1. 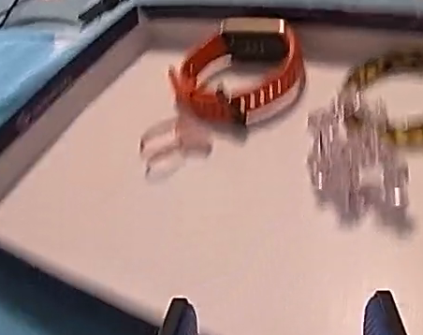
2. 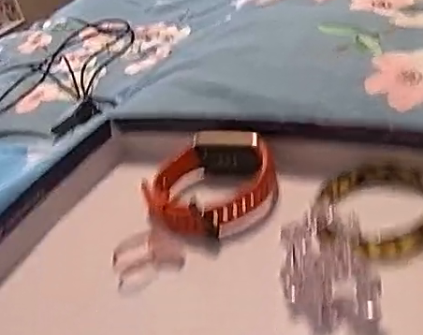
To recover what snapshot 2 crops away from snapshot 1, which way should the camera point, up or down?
down

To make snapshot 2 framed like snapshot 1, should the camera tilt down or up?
down

